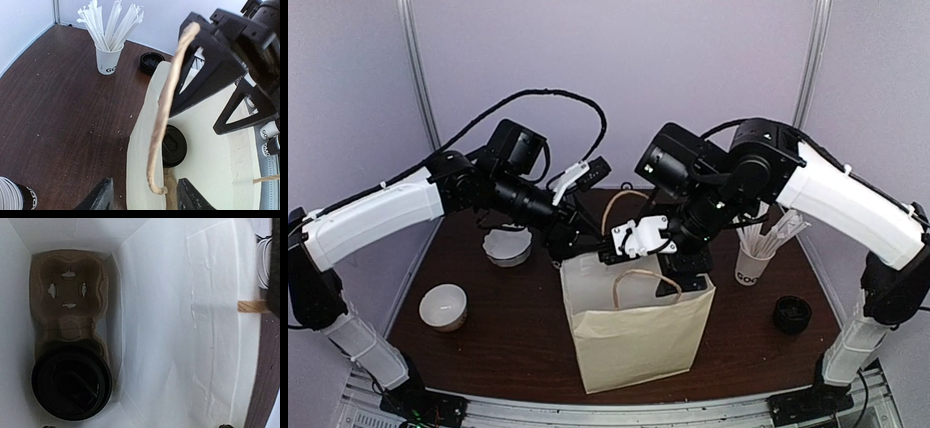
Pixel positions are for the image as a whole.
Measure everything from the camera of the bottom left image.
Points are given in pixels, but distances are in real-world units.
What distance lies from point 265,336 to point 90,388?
451 millimetres

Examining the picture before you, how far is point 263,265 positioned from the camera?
267 millimetres

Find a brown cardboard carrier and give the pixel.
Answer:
(67, 291)

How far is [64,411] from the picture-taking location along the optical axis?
192 mm

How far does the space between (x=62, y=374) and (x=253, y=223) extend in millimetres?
493

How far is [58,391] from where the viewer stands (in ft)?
0.63

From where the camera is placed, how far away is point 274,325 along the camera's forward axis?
46.5cm

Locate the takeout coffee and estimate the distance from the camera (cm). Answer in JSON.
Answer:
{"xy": [72, 384], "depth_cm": 19.6}

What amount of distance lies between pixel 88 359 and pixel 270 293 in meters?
0.18

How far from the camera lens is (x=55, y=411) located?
19.0 cm

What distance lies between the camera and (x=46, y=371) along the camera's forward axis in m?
0.19

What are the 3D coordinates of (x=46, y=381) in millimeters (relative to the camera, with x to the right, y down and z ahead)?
(-95, 59, 188)

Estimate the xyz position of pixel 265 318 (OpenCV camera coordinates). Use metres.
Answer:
(0.316, -0.013, 0.449)

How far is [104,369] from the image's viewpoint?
206 mm

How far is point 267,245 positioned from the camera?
259 millimetres

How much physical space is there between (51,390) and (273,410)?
0.68 meters
